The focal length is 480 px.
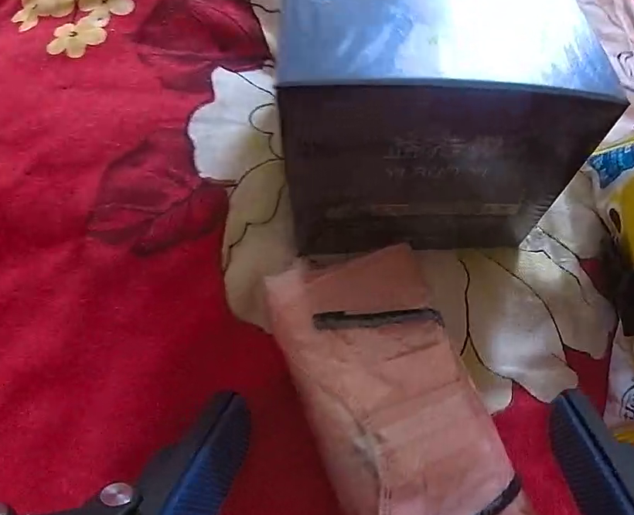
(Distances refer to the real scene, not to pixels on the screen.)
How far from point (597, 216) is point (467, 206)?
63 mm

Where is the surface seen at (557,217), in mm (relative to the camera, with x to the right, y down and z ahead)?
(80, -14, 144)

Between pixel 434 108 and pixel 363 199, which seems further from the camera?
pixel 363 199

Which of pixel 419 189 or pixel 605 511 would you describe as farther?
pixel 419 189

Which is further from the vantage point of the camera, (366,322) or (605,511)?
(366,322)

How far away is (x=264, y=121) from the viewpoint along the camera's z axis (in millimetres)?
153

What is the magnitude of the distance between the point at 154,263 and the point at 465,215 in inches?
3.45

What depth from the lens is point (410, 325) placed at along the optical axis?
119 mm

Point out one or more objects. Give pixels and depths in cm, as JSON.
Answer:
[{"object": "pink packet", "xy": [409, 425], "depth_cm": 10.4}, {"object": "dark box", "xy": [424, 108], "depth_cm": 8.6}]

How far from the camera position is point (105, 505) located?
0.073 meters

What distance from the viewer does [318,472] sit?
11.7cm

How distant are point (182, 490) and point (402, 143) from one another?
8.1cm

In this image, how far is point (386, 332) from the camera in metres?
0.118

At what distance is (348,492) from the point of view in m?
0.098

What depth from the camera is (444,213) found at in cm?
12.2

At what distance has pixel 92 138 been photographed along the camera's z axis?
139mm

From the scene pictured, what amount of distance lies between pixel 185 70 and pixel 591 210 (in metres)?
0.151

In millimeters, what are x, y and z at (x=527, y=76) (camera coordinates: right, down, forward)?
(40, -36, 82)
